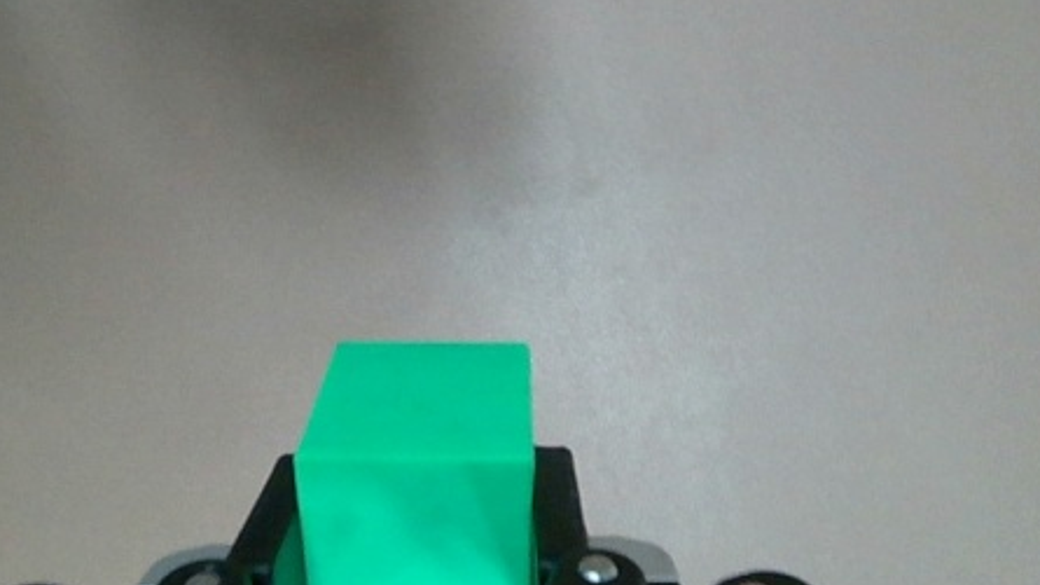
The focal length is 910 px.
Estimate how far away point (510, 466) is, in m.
0.13
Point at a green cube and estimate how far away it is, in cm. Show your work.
Pixel: (417, 450)
Edges: (297, 493), (531, 493)
Span in the image = 531 - 297 = 234 px
Real span ≈ 3.4 cm
Distance = focal length × real span / span in the image = 910 × 3.4 / 234 = 13.2 cm
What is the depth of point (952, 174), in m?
0.32
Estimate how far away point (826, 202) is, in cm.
32.3
